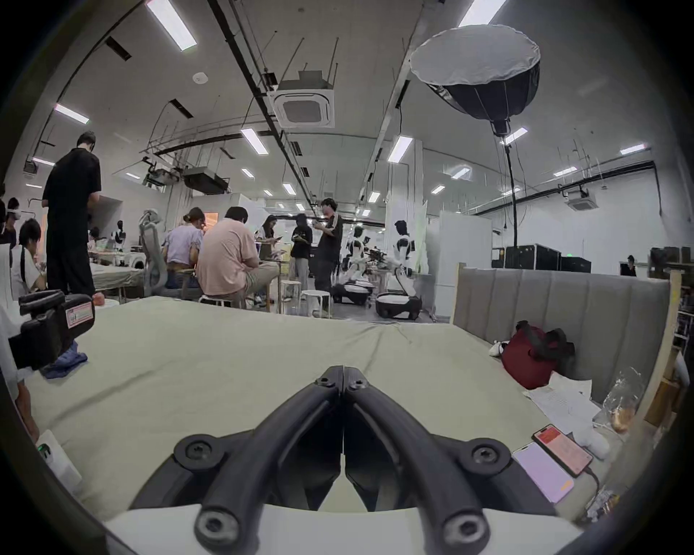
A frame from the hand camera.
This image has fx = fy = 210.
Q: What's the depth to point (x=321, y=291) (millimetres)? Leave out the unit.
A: 2230
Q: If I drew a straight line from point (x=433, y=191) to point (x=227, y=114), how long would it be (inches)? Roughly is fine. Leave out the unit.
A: 267
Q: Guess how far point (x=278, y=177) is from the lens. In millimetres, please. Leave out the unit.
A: 6985
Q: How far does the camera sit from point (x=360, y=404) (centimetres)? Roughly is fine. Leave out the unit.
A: 7
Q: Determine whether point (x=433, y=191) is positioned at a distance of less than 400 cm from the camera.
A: no
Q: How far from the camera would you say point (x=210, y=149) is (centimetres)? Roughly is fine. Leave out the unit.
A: 513
